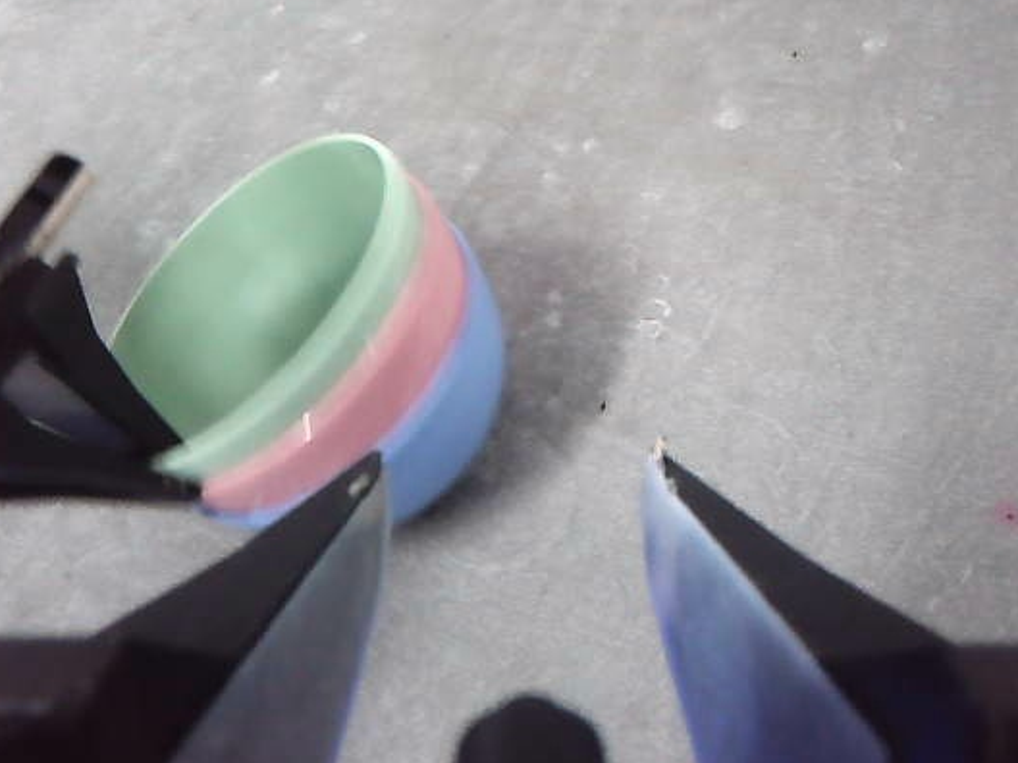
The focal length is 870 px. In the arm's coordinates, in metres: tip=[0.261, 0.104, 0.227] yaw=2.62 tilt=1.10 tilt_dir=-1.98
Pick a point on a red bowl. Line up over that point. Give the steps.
Red bowl: at (409, 351)
Where the gripper would land: below the picture
Error right in the picture ≈ -0.058 m
Error up in the picture ≈ 0.109 m
Picture right, in the arm's axes = (cos(yaw), sin(yaw)) = (cos(2.62), sin(2.62)) = (-0.867, 0.498)
Picture up, in the arm's axes = (-sin(yaw), cos(yaw)) = (-0.498, -0.867)
Move = error right · picture right + error up · picture up = -0.058 · (-0.867, 0.498) + 0.109 · (-0.498, -0.867) = (-0.004, -0.123) m
Goal = tip + move = (0.261, 0.104) + (-0.004, -0.123) = (0.257, -0.019) m
Distance to move = √((-0.004)² + (-0.123)²) = 0.123 m
Lined up before moving (within 0.02 m)? 0.123 ≥ 0.02, so no
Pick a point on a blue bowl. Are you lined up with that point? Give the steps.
Blue bowl: at (467, 388)
Where the gripper would land: below the picture
Error right in the picture ≈ -0.045 m
Error up in the picture ≈ 0.112 m
Picture right, in the arm's axes = (cos(yaw), sin(yaw)) = (cos(2.62), sin(2.62)) = (-0.867, 0.498)
Picture up, in the arm's axes = (-sin(yaw), cos(yaw)) = (-0.498, -0.867)
Move = error right · picture right + error up · picture up = -0.045 · (-0.867, 0.498) + 0.112 · (-0.498, -0.867) = (-0.017, -0.120) m
Goal = tip + move = (0.261, 0.104) + (-0.017, -0.120) = (0.244, -0.016) m
Distance to move = √((-0.017)² + (-0.120)²) = 0.121 m
Lined up (within 0.02 m)? 0.121 ≥ 0.02, so no
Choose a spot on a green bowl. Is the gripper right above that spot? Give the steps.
Green bowl: at (261, 299)
Where the gripper would land: below the picture
Error right in the picture ≈ -0.145 m
Error up in the picture ≈ 0.183 m
Picture right, in the arm's axes = (cos(yaw), sin(yaw)) = (cos(2.62), sin(2.62)) = (-0.867, 0.498)
Picture up, in the arm's axes = (-sin(yaw), cos(yaw)) = (-0.498, -0.867)
Move = error right · picture right + error up · picture up = -0.145 · (-0.867, 0.498) + 0.183 · (-0.498, -0.867) = (0.035, -0.231) m
Goal = tip + move = (0.261, 0.104) + (0.035, -0.231) = (0.296, -0.127) m
Distance to move = √(0.035² + (-0.231)²) = 0.234 m
Lined up (within 0.02 m)? 0.234 ≥ 0.02, so no
